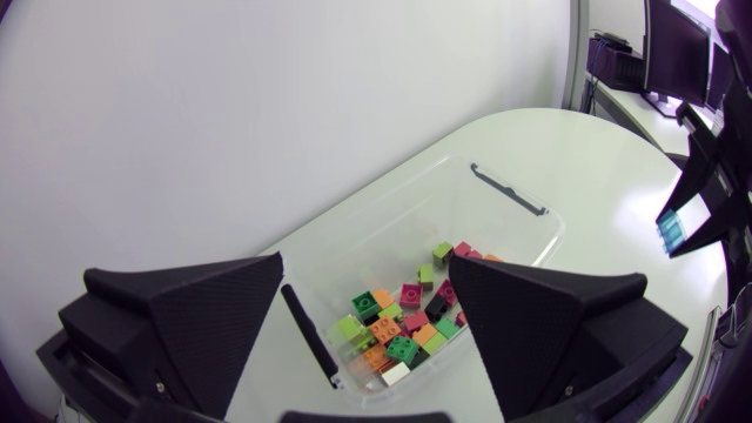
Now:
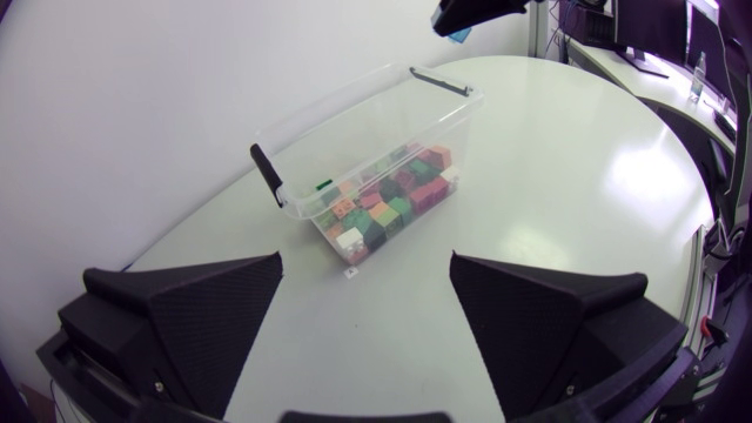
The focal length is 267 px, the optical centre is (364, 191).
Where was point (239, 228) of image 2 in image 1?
hidden
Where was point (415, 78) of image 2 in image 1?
[475, 177]
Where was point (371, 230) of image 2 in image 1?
[417, 360]
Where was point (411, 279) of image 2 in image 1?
[453, 399]
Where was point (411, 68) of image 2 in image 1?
[473, 165]
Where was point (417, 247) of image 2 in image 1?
[460, 365]
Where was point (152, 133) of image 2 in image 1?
[149, 205]
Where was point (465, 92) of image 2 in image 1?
[541, 212]
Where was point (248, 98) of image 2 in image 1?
[263, 166]
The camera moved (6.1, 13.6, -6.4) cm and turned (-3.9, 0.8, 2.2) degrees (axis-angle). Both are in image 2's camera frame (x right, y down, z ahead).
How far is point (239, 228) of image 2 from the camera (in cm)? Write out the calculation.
In image 1: hidden, so can't triangulate
Estimated depth: about 48.1 cm
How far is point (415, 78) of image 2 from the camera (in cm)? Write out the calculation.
In image 1: (475, 177)
Lens distortion: too large to triangulate
Estimated depth: about 40.3 cm
